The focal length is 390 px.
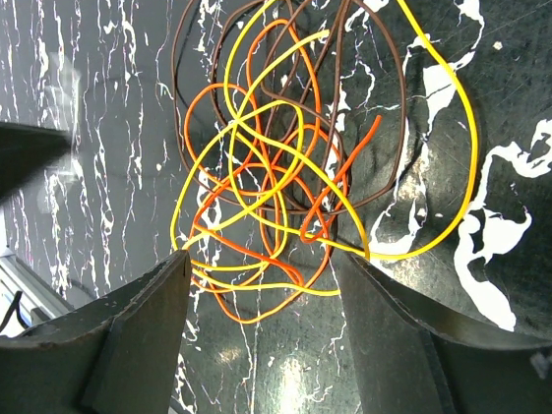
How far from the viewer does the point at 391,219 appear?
17.4 centimetres

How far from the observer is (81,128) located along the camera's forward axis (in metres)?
0.38

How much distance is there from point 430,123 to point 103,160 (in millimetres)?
299

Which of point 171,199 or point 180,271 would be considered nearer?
point 180,271

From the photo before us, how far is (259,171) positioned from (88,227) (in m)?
0.26

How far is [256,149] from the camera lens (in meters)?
0.20

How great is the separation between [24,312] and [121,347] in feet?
2.20

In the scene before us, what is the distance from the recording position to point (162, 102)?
28.1 centimetres

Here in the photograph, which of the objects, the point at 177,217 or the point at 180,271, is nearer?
the point at 180,271

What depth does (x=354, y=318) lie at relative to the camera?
0.413 ft

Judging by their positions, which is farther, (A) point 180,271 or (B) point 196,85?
(B) point 196,85

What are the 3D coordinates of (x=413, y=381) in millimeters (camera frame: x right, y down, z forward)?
(27, 34, 76)

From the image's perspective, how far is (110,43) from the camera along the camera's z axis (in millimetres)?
321

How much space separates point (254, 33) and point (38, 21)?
1.137 feet

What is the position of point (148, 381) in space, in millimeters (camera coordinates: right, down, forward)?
(-32, 43, 94)

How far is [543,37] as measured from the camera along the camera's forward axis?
12.9 cm

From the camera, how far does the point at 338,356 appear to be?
203 mm

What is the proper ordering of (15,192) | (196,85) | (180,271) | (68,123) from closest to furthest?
(180,271) → (15,192) → (196,85) → (68,123)

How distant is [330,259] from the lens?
199 millimetres

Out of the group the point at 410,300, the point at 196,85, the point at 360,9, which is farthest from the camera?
the point at 196,85

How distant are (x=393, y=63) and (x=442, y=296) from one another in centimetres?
10.1

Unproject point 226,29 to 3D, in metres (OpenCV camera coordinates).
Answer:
(-0.029, -0.105, 0.227)

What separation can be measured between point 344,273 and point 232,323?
0.14 metres
